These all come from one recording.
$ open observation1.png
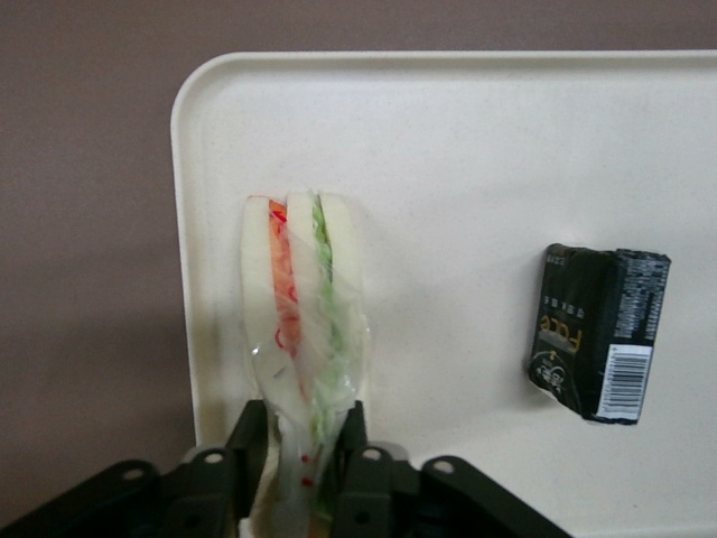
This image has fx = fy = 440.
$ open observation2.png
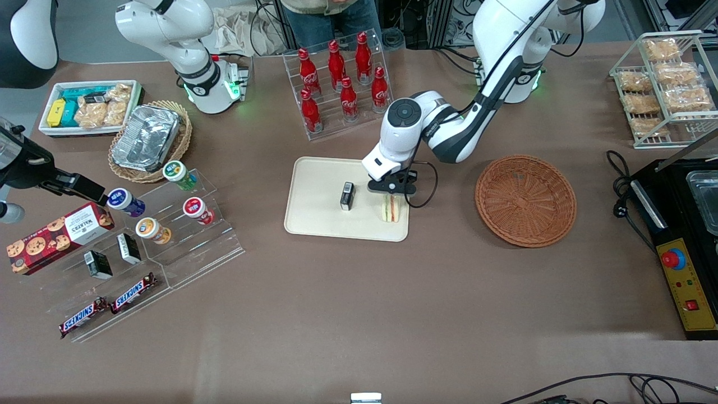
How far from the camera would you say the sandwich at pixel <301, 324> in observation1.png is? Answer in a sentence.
I'd estimate 15.9 centimetres.
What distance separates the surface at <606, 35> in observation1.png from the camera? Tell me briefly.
Maybe 21.4 centimetres.
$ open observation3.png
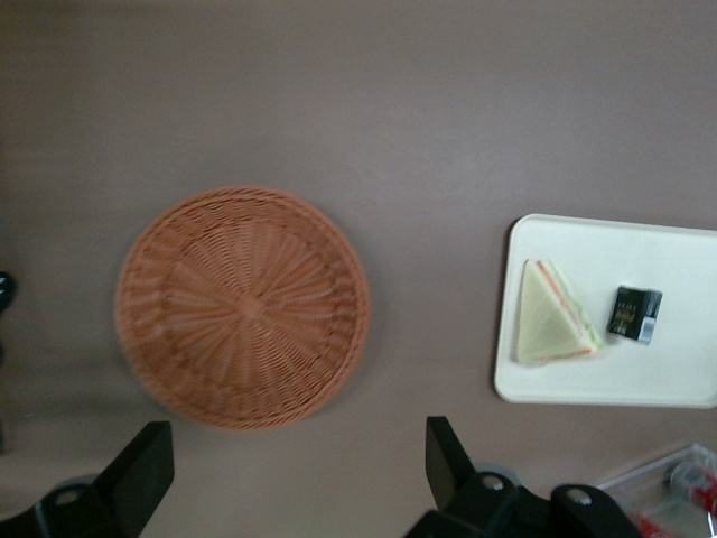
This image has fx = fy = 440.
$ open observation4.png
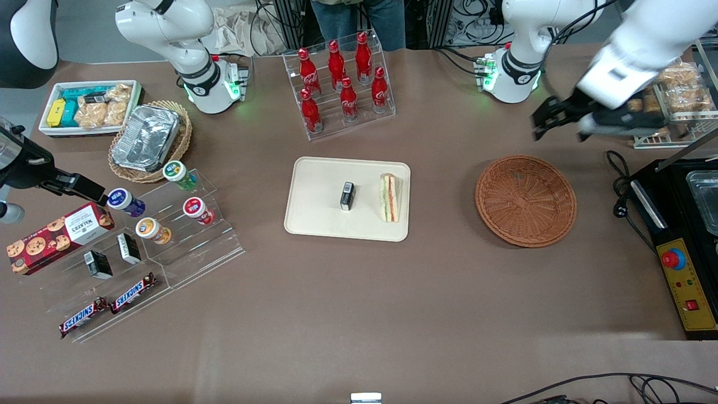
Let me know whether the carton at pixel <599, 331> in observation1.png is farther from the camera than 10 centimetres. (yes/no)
Yes
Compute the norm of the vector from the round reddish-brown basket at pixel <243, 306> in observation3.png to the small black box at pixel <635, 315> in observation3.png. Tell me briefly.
Around 52.8 centimetres, point to point.
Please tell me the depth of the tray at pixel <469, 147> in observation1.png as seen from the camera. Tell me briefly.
21.4 centimetres from the camera.
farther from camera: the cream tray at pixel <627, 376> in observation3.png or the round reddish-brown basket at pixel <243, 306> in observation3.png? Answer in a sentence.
I'd go with the cream tray.
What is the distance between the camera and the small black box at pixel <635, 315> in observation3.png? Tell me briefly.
Depth: 59.2 centimetres.
